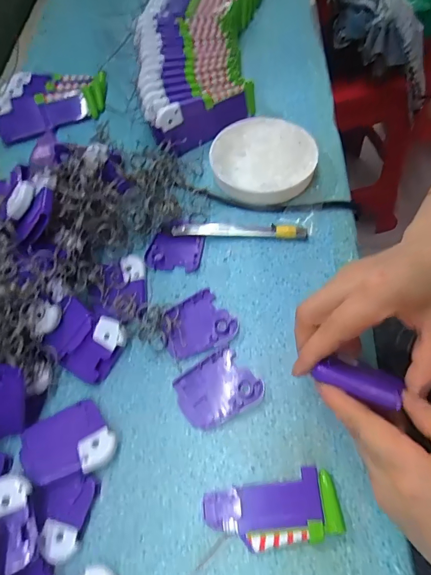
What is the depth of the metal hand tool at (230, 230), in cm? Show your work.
Edge pixels: (171, 229), (307, 232)
Real span across the line of sight ≈ 13.0 cm
Apparent span = √((307 - 171)² + (232 - 229)²) = 136 px
Focal length ≈ 400 px
Depth = focal length · real span / apparent span = 400 · 13.0 / 136 = 38.2 cm
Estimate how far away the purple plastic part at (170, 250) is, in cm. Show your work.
Edge pixels: (145, 253), (202, 253)
Real span across the line of sight ≈ 5.5 cm
Apparent span = 202 - 145 = 57 px
Depth = focal length · real span / apparent span = 400 · 5.5 / 57 = 38.6 cm
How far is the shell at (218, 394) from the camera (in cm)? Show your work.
Edge pixels: (181, 411), (250, 371)
Real span across the line of sight ≈ 6.3 cm
Apparent span = √((250 - 181)² + (411 - 371)²) = 80 px
Depth = focal length · real span / apparent span = 400 · 6.3 / 80 = 31.5 cm
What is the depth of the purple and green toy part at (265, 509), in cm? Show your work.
Edge pixels: (206, 524), (336, 490)
Real span across the line of sight ≈ 9.0 cm
Apparent span = √((336 - 206)² + (524 - 490)²) = 134 px
Depth = focal length · real span / apparent span = 400 · 9.0 / 134 = 26.9 cm
